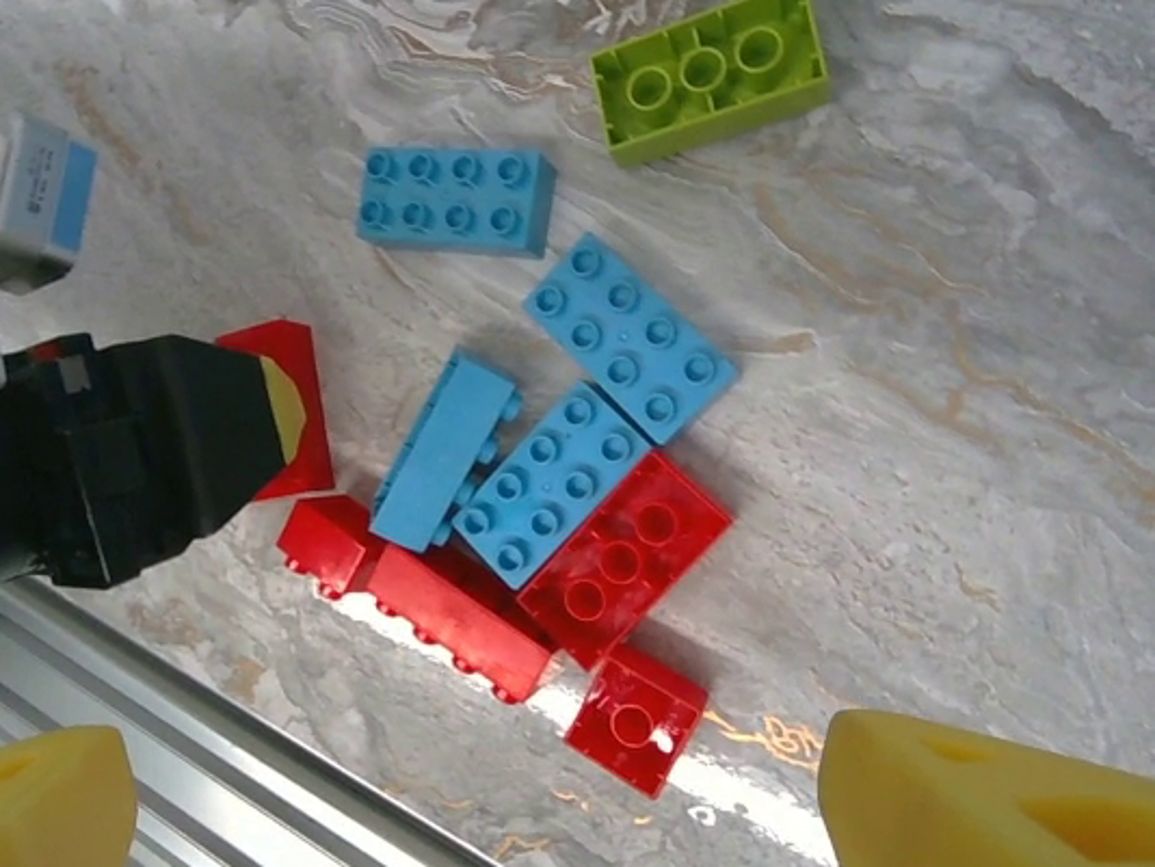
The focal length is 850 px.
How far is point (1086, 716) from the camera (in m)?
0.225
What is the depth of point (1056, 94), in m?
0.230
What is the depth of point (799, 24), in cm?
24.0
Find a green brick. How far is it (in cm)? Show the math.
Location: (738, 68)
Opposite edges: (603, 110), (818, 38)
Apparent size = √((818 - 603)² + (110 - 38)²) = 227 px
True size ≈ 6.3 cm
Depth = focal length × true size / apparent size = 850 × 6.3 / 227 = 23.6 cm
